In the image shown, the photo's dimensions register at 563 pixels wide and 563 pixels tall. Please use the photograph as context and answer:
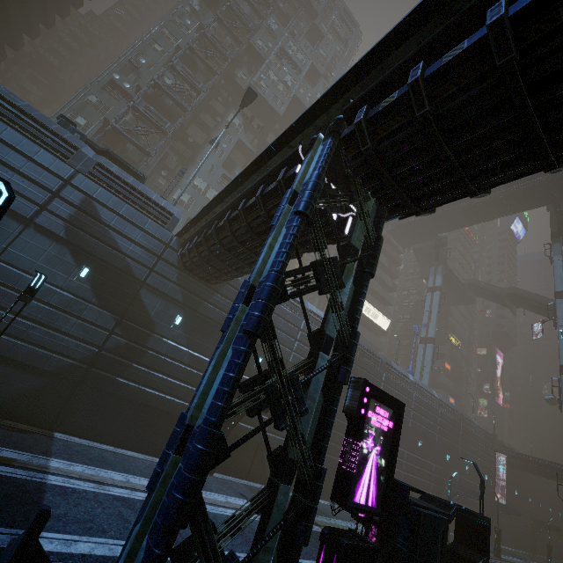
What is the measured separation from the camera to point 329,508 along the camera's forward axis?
20297 mm

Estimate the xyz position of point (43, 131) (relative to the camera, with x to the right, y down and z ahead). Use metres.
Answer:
(-12.83, -8.09, 15.18)

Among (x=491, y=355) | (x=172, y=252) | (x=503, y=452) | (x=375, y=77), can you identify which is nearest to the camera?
(x=375, y=77)

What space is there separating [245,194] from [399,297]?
197 ft

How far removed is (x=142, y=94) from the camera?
30219 mm

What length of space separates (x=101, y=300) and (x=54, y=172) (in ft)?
23.5

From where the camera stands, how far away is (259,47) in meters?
41.2

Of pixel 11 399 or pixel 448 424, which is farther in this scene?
pixel 448 424

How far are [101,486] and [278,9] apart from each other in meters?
68.8

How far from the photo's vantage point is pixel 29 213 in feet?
46.1

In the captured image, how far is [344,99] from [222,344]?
7.09m

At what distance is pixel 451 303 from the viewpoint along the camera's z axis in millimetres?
60156

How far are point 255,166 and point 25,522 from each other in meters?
12.2

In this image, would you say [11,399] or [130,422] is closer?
[11,399]

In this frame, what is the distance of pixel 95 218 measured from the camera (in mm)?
15781

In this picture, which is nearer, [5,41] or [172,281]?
[172,281]

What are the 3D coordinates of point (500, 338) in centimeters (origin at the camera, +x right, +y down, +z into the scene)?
(5975, 1551, 7694)

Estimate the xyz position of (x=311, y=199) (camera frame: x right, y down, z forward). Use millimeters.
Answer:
(714, -1935, 6621)

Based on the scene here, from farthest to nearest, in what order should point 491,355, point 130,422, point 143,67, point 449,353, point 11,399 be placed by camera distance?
point 491,355 → point 449,353 → point 143,67 → point 130,422 → point 11,399

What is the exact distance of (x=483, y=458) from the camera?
3931 cm

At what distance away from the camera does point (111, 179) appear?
1691 cm

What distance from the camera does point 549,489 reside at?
5362 cm

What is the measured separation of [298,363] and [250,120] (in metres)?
43.7
